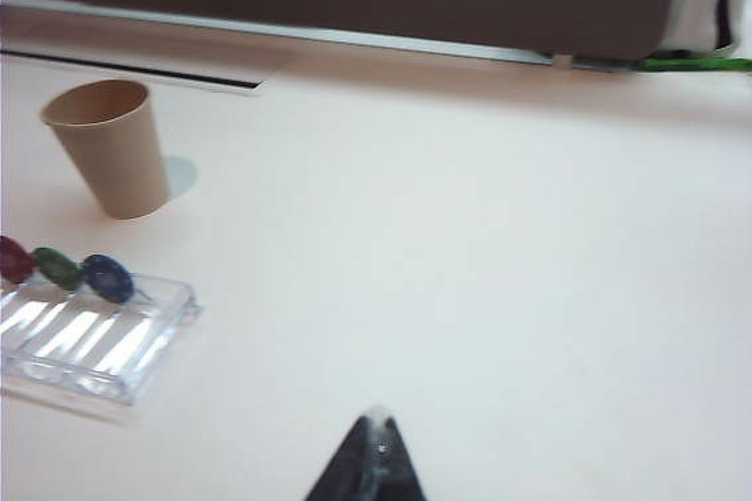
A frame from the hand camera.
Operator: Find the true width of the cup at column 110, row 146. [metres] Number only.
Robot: 0.068
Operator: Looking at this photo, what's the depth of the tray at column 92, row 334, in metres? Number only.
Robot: 0.394
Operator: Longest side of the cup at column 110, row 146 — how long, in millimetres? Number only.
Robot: 111
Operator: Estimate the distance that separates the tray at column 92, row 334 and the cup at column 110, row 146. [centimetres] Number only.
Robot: 13.5
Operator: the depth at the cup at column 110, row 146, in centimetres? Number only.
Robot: 44.3
